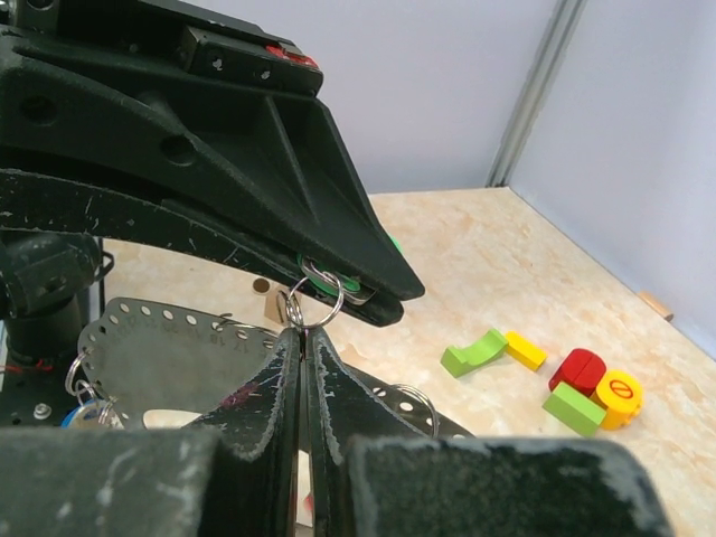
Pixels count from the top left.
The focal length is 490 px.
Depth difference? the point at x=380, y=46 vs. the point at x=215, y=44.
The range offset of the point at x=380, y=46 beyond the point at x=215, y=44 is 58.2 cm.
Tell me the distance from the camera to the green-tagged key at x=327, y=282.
The green-tagged key at x=327, y=282 appears at a camera distance of 14.2 cm.
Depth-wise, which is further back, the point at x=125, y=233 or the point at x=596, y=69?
Of the point at x=125, y=233 and the point at x=596, y=69, the one farther from the camera is the point at x=596, y=69.
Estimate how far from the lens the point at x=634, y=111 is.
Looking through the camera, the point at x=634, y=111 is about 73.6 cm away.
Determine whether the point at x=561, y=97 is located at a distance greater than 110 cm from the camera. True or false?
False
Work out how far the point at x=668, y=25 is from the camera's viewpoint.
Along the camera's viewing axis, the point at x=668, y=25 is 68.5 cm out.
